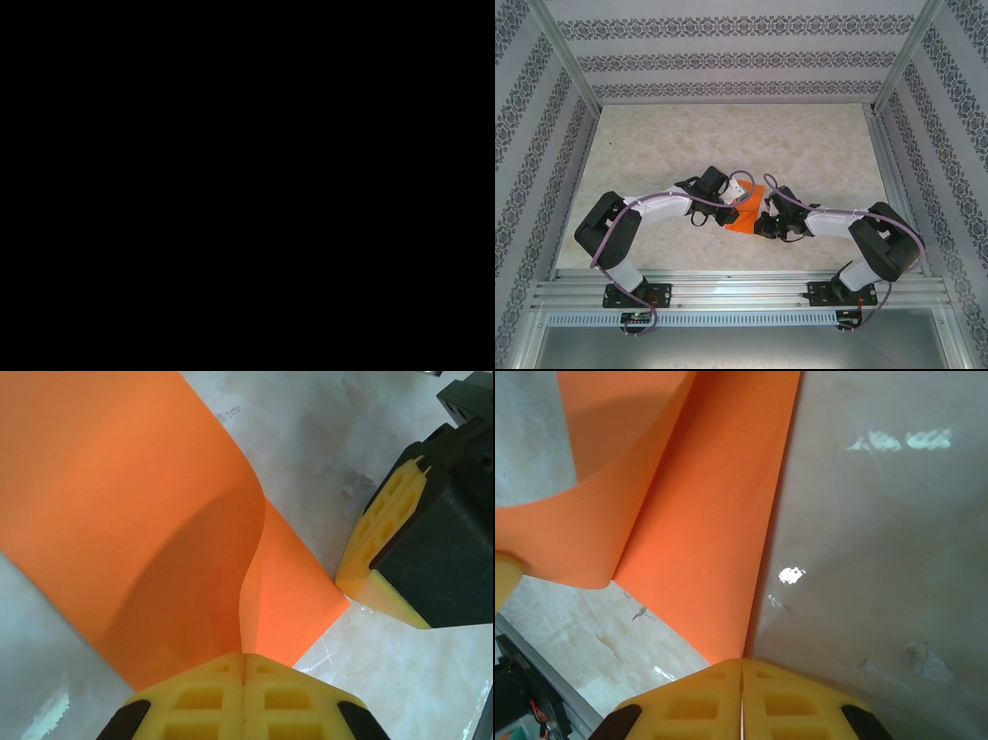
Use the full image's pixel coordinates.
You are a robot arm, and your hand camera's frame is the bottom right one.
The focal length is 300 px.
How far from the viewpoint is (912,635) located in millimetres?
60

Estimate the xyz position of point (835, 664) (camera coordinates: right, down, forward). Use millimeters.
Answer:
(23, 26, 74)

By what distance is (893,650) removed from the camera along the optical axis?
0.063 meters

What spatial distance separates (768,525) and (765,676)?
0.129ft

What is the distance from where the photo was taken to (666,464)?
0.089 m

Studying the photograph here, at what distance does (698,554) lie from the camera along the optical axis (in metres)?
0.093

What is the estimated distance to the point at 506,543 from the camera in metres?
0.080

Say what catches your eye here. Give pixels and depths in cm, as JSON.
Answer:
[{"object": "flat paper", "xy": [710, 526], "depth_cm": 8.6}]

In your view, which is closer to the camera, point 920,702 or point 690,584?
point 920,702

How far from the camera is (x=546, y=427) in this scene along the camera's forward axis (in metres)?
0.133

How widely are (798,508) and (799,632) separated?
1.25 inches

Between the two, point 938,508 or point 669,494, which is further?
point 669,494

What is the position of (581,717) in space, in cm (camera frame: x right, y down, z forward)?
(-14.9, 14.8, 27.8)

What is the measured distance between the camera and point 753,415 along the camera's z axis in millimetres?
66

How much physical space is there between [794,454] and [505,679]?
41.6 cm

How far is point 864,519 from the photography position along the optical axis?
0.059 m

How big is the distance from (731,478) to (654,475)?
0.101 ft

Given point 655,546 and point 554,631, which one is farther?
point 554,631
